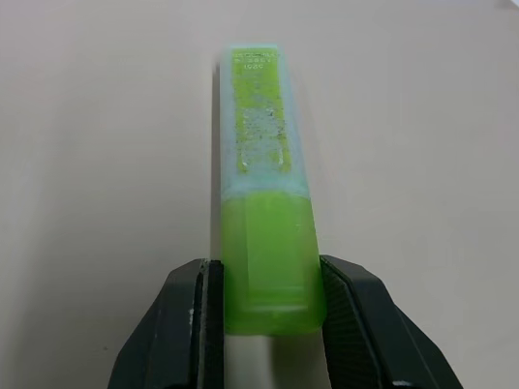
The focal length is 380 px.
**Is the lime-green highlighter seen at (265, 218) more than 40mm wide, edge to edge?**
No.

